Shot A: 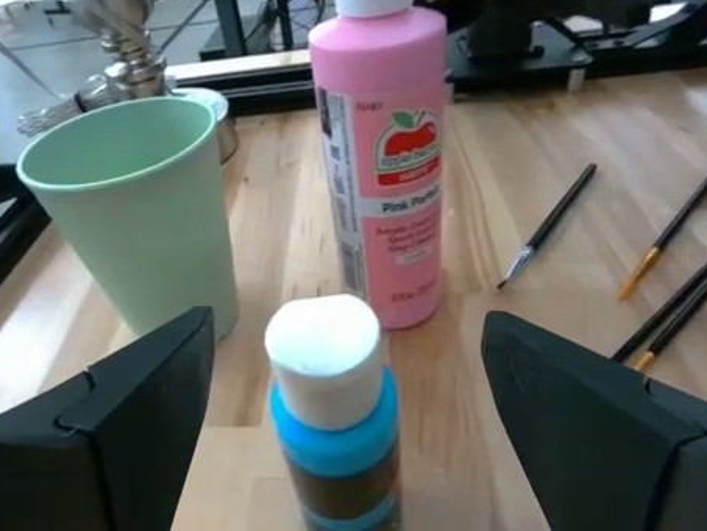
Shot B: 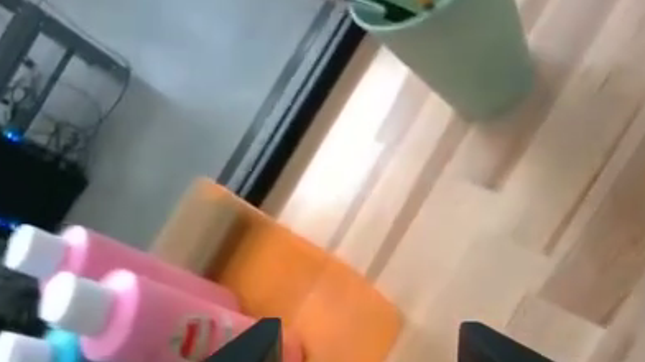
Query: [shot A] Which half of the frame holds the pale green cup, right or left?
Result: left
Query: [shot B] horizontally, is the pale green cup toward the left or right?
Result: right
